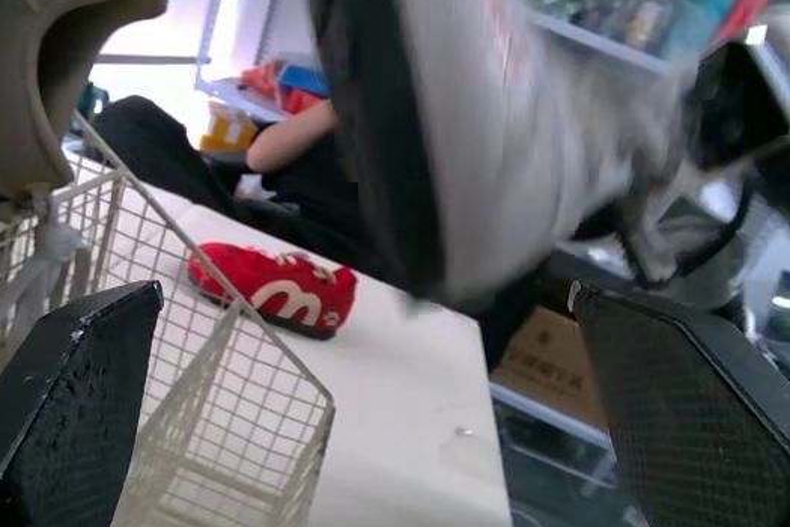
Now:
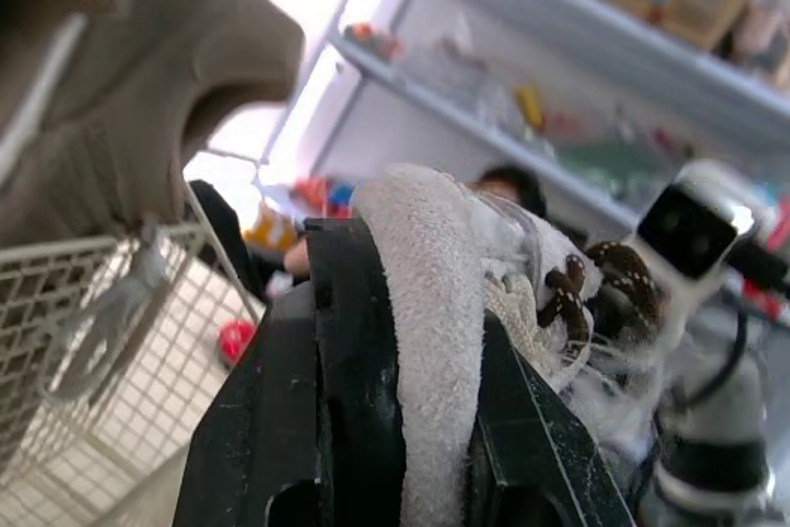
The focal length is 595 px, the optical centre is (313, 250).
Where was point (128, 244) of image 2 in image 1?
[26, 220]
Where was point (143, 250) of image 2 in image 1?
[43, 224]
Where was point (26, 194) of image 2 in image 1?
out of view
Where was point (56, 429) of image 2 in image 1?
hidden
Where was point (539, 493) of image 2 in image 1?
on the gripper
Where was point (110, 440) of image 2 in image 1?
hidden
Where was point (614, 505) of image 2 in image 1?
on the gripper
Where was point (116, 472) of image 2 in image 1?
hidden
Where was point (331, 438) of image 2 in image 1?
on the gripper
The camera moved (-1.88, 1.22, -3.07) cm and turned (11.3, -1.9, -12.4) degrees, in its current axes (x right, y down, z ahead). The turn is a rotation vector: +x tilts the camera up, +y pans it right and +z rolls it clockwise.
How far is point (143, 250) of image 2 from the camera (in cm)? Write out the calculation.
Match in image 1: (43, 224)
Lens distortion: small
With the camera's turn undone = (43, 224) rotated by (-11.3, 1.9, 12.4) degrees = (65, 286)
Parallax in x = 65 - 143 = -78 px
Pixels from centre = 65 - 313 = -248 px
Depth = (focal length × move right - pixels from centre × move ahead) / parallax = (595 × (-1.88) - (-248) × (-3.07)) / (-78) = (-1118.6 - 761.36) / (-78) = -1879.96 / (-78) = 24.1 cm
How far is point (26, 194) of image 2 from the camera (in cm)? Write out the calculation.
Match in image 1: out of view, so can't triangulate
Depth ≈ 20.9 cm
